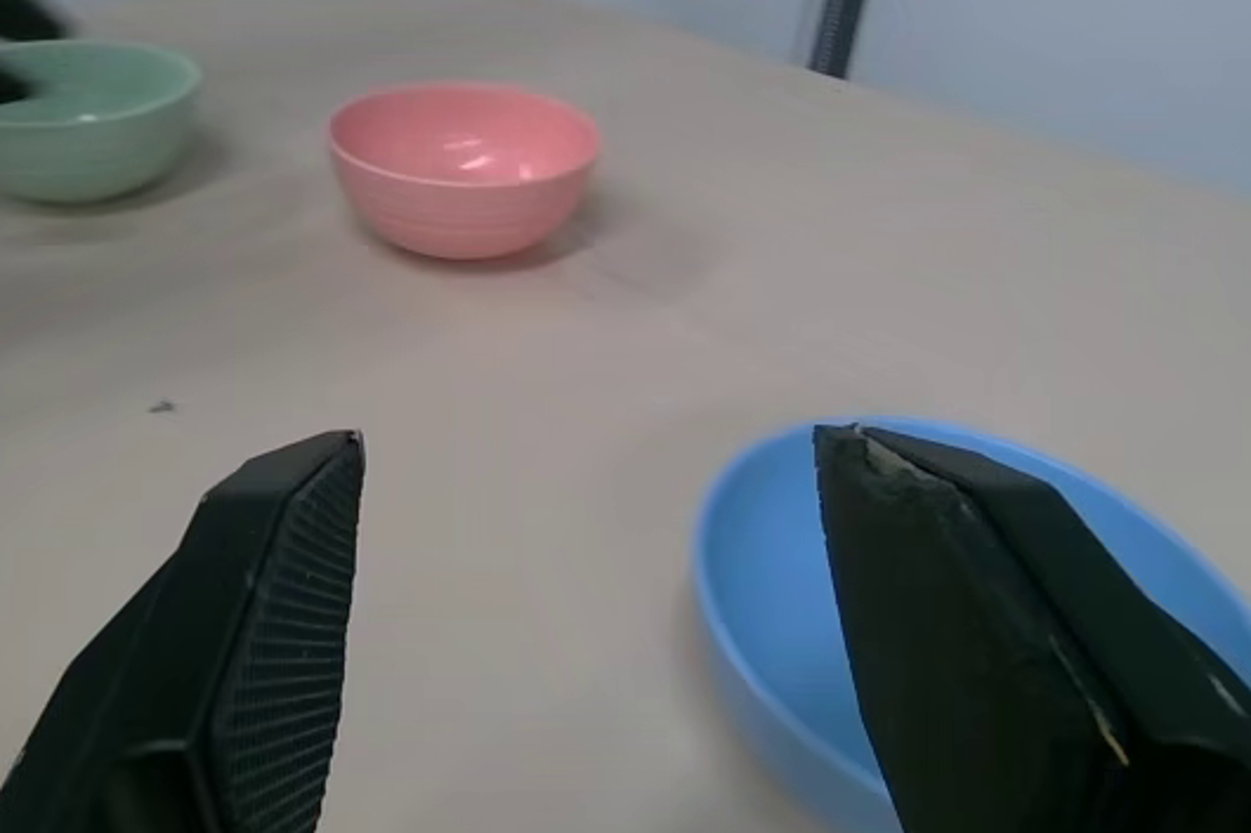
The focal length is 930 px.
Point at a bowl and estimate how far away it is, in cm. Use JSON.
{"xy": [442, 152], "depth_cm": 48.5}
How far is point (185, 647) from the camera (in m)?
0.062
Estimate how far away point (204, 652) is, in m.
0.062
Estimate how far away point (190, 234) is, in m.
0.442
